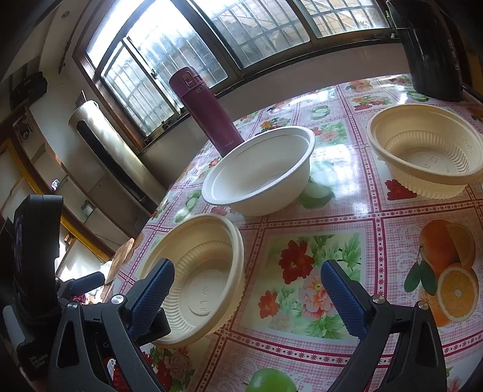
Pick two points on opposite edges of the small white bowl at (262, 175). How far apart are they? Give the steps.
Actual span ≈ 11.7 cm
Edge pixels: (211, 204), (314, 146)
Span in pixels = sqrt((314 - 211)^2 + (204 - 146)^2) = 118 px
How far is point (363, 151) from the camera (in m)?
0.201
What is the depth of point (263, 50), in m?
0.985
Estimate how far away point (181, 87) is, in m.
0.283
